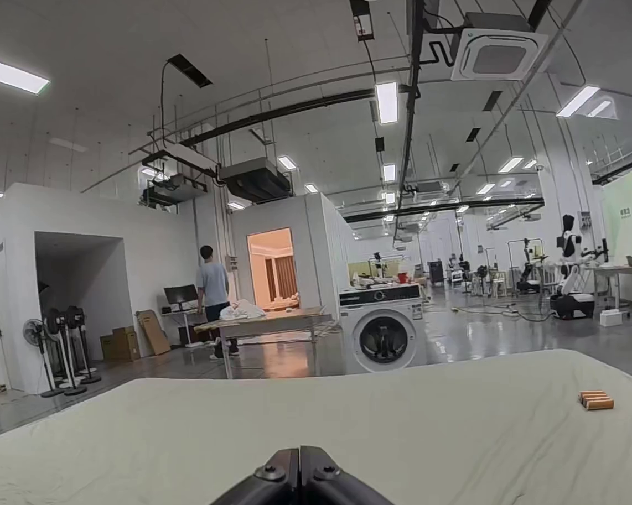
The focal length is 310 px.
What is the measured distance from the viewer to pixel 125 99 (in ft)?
18.128

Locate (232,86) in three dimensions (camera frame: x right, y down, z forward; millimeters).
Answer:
(-1731, -3687, 6191)

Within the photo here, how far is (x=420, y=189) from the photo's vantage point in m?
8.701

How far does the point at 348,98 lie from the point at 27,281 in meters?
5.607

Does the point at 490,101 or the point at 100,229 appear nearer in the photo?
the point at 100,229

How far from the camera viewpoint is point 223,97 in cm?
653.8

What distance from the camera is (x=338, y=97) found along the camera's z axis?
15.730ft

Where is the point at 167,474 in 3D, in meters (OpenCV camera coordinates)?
(-0.321, 0.460, 0.503)

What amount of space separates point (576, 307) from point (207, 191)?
303.58 inches

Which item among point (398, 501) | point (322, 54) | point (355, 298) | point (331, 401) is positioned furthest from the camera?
point (322, 54)

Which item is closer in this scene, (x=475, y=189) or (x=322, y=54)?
(x=322, y=54)

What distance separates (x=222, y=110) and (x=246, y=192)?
2160mm

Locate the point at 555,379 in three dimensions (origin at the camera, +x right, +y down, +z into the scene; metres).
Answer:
(0.731, 0.338, 0.713)

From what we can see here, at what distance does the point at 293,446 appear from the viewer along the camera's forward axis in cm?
61.6

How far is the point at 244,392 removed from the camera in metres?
1.048

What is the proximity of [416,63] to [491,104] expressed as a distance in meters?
5.440

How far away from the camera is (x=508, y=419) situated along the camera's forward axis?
0.568 m

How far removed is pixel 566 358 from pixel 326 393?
887mm

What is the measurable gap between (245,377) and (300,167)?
780.7 cm

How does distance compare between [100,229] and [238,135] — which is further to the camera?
[238,135]

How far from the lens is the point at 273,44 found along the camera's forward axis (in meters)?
5.144

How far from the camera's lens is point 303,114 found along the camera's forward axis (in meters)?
7.898

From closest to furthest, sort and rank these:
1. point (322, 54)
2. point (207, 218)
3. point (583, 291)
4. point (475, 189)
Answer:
point (583, 291) → point (322, 54) → point (207, 218) → point (475, 189)
